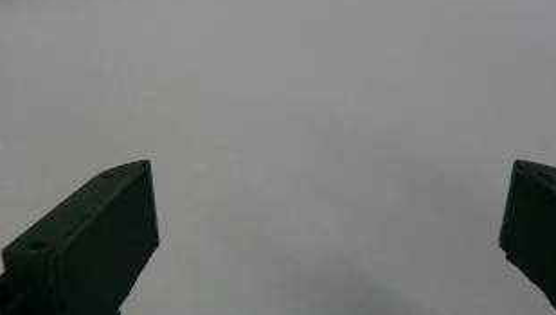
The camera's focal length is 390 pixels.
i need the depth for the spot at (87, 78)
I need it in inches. 9.1in
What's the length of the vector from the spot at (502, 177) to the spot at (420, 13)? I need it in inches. 5.5in
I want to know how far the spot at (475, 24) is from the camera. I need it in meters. 0.246m
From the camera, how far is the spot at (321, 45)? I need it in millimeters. 239mm
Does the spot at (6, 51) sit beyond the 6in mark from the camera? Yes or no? Yes
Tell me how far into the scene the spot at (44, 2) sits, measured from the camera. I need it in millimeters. 295mm
